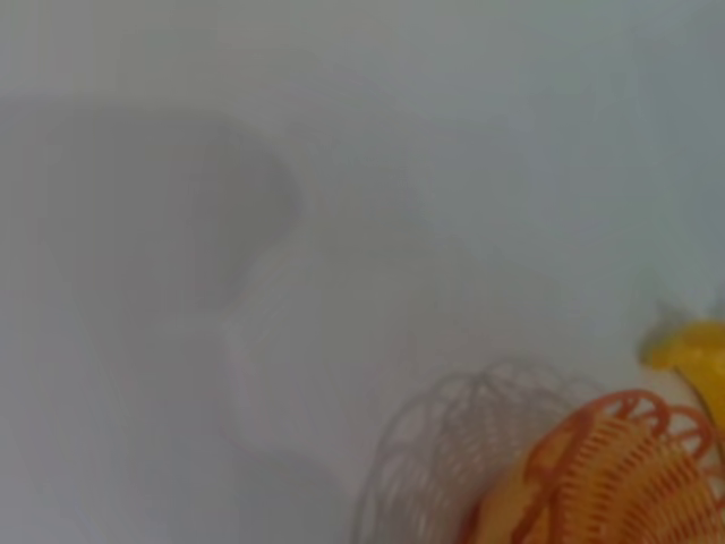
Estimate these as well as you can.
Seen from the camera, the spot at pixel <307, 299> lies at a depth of 0.197 m.
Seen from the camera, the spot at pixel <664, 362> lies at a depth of 0.317 m.
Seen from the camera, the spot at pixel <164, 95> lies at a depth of 0.182 m.
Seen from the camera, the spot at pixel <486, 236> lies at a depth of 0.270 m.
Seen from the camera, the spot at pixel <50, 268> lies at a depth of 0.150 m.
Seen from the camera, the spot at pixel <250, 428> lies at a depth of 0.173 m.
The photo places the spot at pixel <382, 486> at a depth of 0.197 m.
